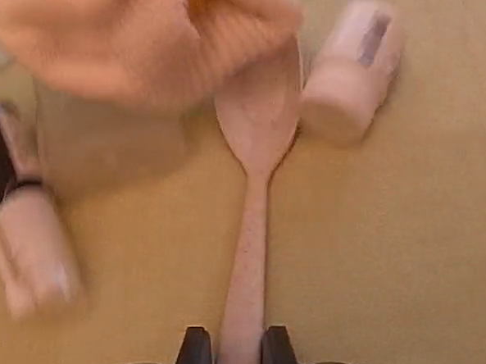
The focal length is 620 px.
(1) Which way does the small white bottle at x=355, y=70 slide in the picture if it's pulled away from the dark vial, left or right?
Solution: right
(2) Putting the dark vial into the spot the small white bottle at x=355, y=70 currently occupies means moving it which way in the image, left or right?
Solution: right
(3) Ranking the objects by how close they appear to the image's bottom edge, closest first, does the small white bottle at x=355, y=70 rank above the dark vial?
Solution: no
